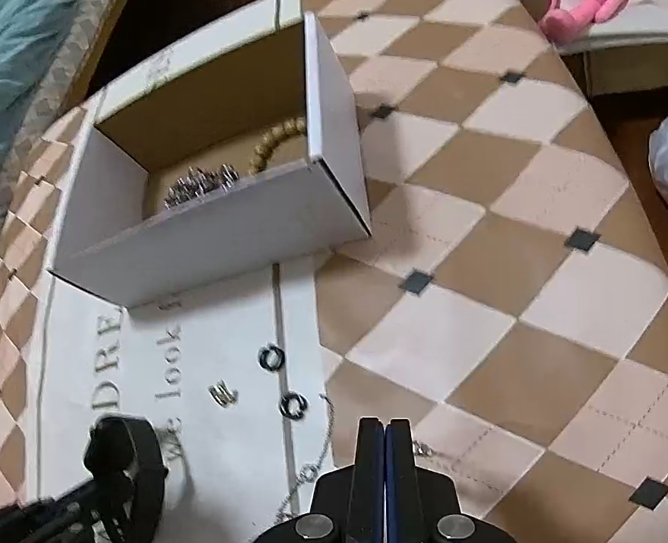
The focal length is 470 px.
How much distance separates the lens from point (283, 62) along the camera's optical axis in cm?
27.6

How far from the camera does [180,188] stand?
0.322 meters

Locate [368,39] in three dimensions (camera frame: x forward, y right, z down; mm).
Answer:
(325, 22, -176)

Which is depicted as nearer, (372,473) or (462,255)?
(372,473)

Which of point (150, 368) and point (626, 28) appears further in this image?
point (626, 28)

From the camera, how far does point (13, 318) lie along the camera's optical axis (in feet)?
1.217

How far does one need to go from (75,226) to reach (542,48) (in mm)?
321

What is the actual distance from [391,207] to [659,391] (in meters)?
0.164

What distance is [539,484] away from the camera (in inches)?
6.58

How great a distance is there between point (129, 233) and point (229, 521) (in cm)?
15.4

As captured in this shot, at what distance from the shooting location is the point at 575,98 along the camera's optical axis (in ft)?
0.778

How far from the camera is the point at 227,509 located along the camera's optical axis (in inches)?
8.53

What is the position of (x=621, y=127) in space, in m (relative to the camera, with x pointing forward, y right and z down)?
(0.677, 0.488, -0.263)

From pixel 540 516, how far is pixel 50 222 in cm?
46.6

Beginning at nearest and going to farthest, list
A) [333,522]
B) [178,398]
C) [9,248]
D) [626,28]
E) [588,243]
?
[333,522] → [588,243] → [178,398] → [9,248] → [626,28]

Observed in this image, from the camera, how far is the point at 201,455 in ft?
0.771

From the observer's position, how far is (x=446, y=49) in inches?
11.41

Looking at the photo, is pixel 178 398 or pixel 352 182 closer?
pixel 352 182

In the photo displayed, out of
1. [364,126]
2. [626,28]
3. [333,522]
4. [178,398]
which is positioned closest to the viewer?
[333,522]

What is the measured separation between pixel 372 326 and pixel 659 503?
0.518ft

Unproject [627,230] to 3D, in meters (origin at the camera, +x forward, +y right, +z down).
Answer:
(0.194, 0.140, -0.023)

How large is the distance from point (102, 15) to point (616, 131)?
3.391 feet

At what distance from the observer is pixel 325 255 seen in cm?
25.5
